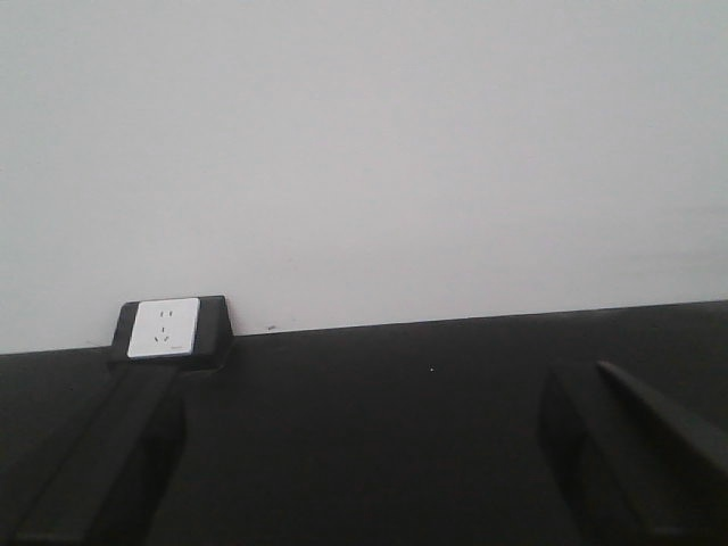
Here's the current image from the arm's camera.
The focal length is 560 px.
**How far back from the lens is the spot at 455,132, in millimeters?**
That's 718mm.

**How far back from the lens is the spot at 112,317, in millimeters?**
That's 819mm.

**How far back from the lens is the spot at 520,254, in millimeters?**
That's 777mm.

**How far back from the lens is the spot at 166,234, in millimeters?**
That's 772mm.

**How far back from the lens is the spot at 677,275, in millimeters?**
That's 787mm.

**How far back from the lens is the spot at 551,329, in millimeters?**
That's 756mm.

